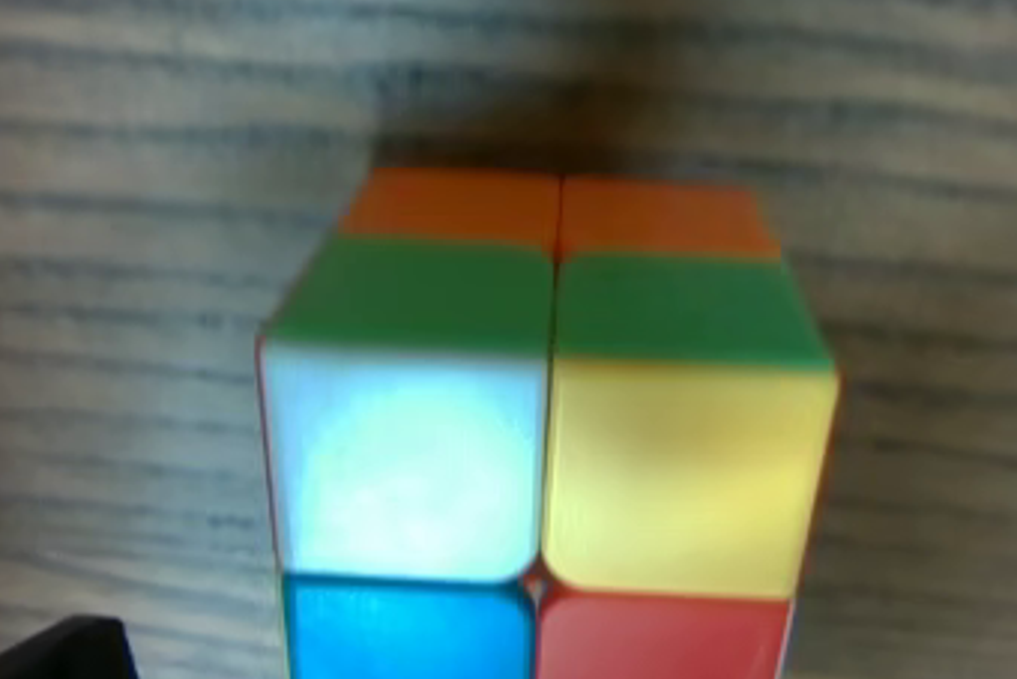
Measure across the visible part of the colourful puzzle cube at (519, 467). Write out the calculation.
True size ~ 4.8 cm
Edge pixels: (272, 458), (819, 479)
Apparent size = sqrt((819 - 272)**2 + (479 - 458)**2) = 547 px
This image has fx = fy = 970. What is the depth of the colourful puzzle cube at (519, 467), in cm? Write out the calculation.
Distance from the camera = focal length * true size / apparent size = 970 * 4.8 / 547 = 8.5 cm
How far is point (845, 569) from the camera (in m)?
0.153
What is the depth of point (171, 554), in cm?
15.2
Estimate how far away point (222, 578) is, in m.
0.154
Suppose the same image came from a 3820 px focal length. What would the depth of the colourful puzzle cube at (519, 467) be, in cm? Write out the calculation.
Distance from the camera = focal length * true size / apparent size = 3820 * 4.8 / 547 = 33.5 cm
